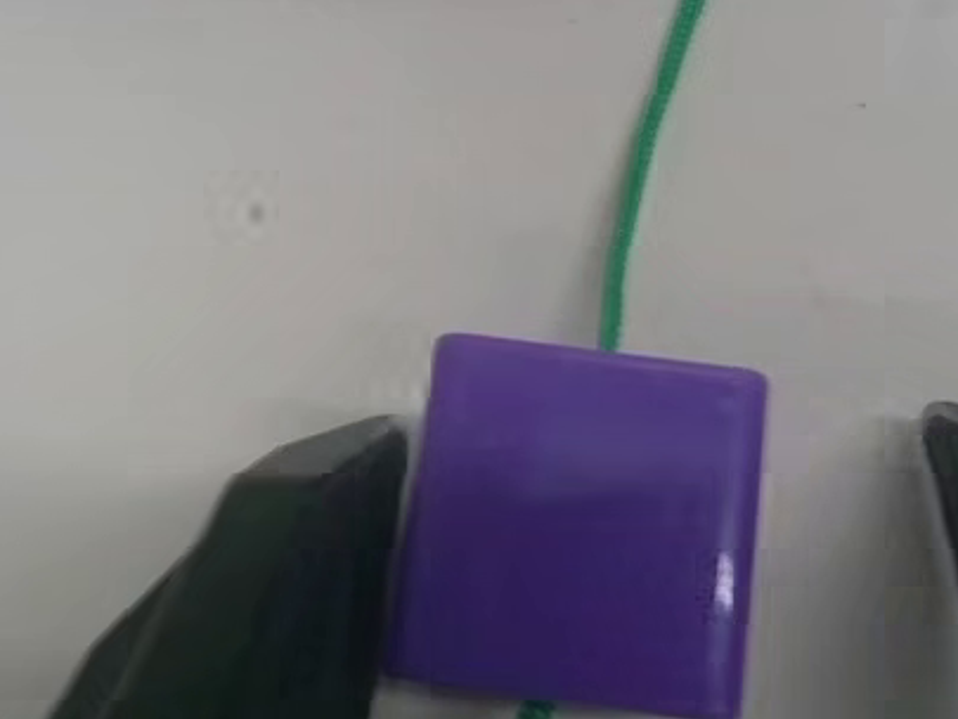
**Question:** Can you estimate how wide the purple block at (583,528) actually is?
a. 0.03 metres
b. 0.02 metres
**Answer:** a

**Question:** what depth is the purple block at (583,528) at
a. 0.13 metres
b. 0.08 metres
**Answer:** b

